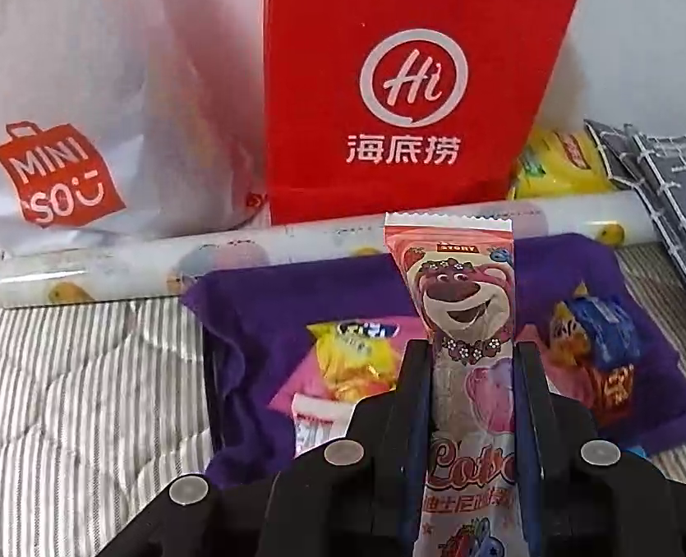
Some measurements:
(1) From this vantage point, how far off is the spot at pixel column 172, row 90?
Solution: 33.7 cm
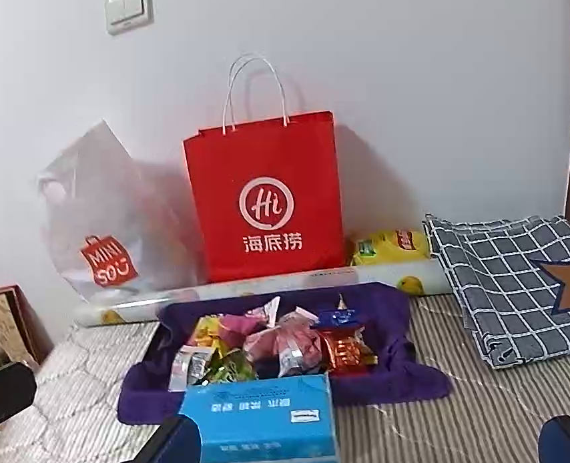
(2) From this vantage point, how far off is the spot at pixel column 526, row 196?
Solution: 69.2 cm
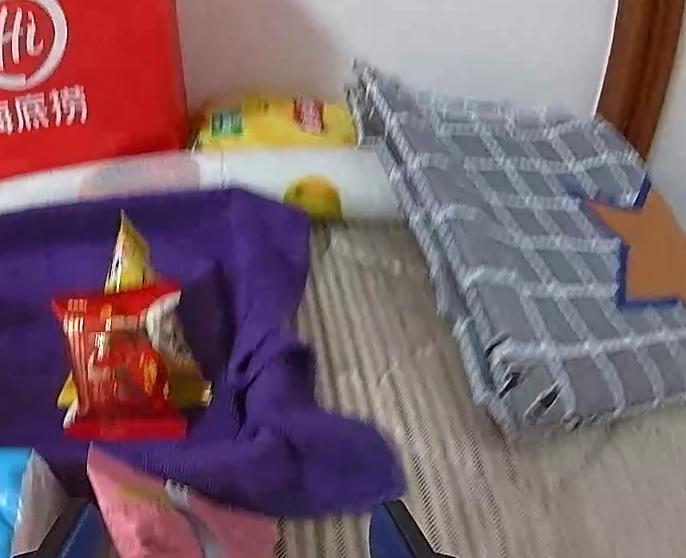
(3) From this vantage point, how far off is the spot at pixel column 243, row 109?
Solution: 40.8 cm
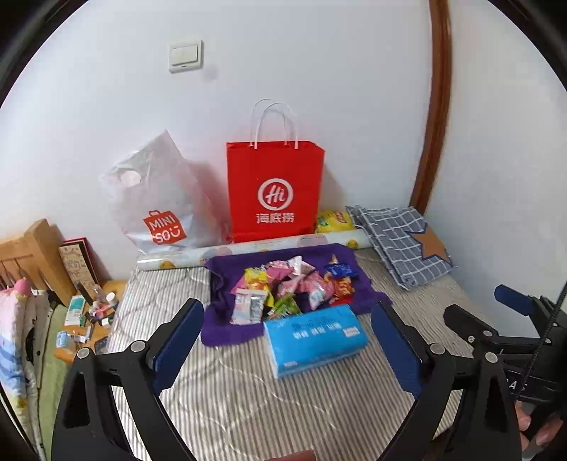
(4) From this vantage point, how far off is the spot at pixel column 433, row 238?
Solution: 60.6 cm
